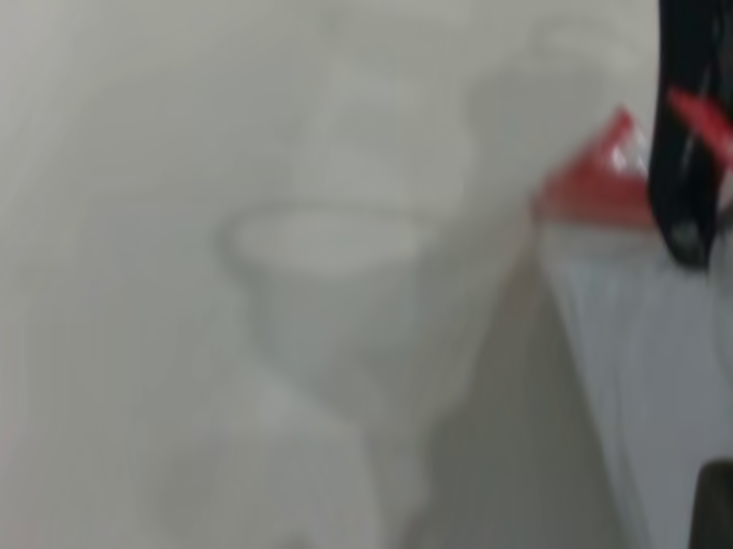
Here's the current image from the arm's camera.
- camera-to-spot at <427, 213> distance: 31.8 centimetres
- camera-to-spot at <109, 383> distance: 26.6 centimetres
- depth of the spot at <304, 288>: 29.3 centimetres
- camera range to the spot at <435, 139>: 34.4 centimetres
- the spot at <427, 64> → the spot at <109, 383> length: 17.7 centimetres
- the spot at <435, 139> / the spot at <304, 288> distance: 8.4 centimetres
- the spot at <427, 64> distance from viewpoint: 37.2 centimetres
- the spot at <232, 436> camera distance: 25.5 centimetres
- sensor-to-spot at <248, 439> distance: 25.4 centimetres
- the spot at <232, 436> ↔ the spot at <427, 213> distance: 10.4 centimetres
